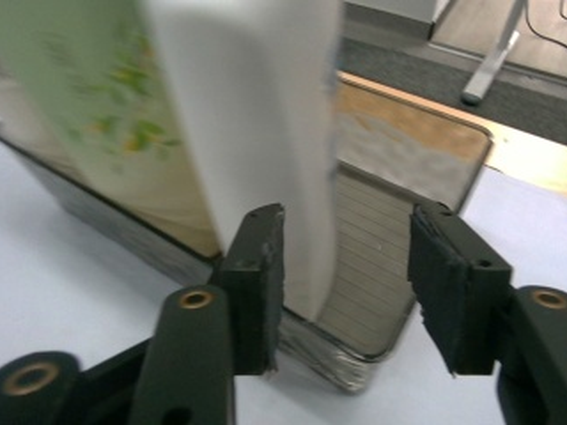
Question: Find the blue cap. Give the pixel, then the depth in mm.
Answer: No blue cap in view, so I can't say.

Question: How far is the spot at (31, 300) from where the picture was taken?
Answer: Approx. 259 mm.

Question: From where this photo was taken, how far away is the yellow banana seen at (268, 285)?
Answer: I'd need a view that shows the yellow banana, and this one doesn't.

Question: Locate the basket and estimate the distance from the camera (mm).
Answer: (365, 257), 256 mm

